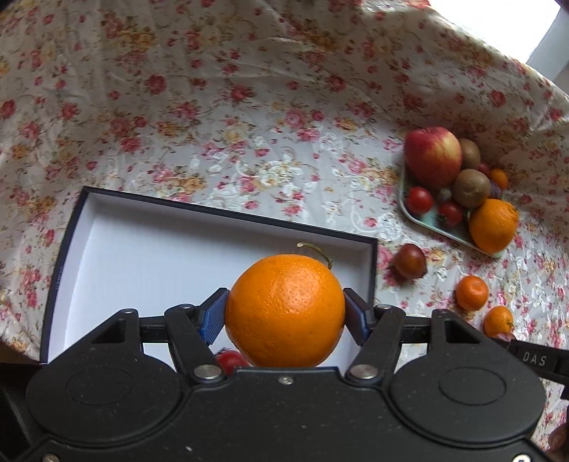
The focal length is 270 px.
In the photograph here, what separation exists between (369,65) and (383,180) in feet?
0.502

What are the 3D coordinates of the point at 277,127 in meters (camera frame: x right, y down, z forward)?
(-0.012, -0.134, 0.323)

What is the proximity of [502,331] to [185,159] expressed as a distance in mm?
438

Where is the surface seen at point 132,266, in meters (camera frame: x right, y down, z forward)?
(-0.163, 0.037, 0.245)

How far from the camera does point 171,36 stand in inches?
8.63

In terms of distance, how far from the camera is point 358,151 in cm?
32.1

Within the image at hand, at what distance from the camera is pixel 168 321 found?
3.30 inches

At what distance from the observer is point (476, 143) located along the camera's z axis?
29.4 cm

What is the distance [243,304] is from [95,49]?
31.6cm

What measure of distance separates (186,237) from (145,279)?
0.063 m

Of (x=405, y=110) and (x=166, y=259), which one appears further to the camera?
(x=405, y=110)

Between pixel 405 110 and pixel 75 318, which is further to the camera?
pixel 405 110

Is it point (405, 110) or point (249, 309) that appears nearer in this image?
point (249, 309)

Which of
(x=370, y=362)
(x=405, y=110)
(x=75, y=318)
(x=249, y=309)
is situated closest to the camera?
(x=370, y=362)

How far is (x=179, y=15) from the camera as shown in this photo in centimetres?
20.3

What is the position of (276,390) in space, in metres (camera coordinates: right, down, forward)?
(-0.003, 0.037, 0.054)

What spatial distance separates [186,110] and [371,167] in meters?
0.244

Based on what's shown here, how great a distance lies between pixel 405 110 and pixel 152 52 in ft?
1.084

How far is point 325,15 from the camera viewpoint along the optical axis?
23.7 centimetres

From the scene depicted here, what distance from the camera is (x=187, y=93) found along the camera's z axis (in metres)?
0.279

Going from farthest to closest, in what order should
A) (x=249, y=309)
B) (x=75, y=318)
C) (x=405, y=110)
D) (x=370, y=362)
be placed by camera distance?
(x=405, y=110)
(x=75, y=318)
(x=249, y=309)
(x=370, y=362)

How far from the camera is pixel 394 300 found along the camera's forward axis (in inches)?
10.03

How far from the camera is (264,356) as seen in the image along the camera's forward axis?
4.28 inches
